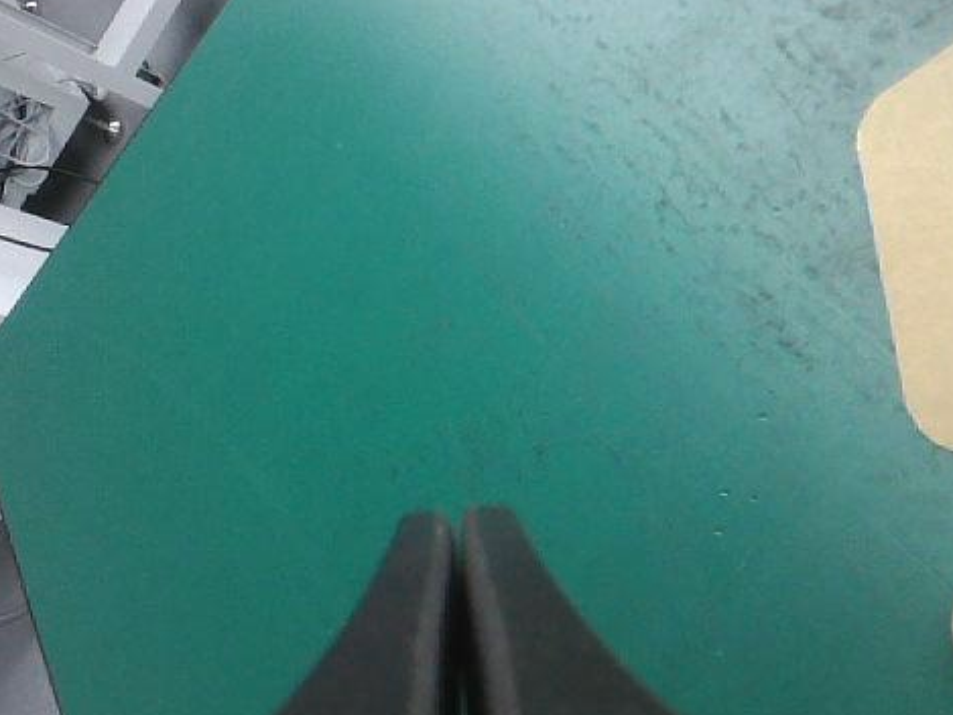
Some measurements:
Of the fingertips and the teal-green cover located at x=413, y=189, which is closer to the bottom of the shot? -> the fingertips
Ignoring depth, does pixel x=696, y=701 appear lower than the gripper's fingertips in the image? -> yes
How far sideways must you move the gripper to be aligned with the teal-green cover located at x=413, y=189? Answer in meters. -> left: 0.012 m
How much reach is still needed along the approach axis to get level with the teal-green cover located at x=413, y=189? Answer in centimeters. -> 36.6 cm
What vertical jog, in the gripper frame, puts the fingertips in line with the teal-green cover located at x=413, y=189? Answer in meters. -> down: 0.038 m
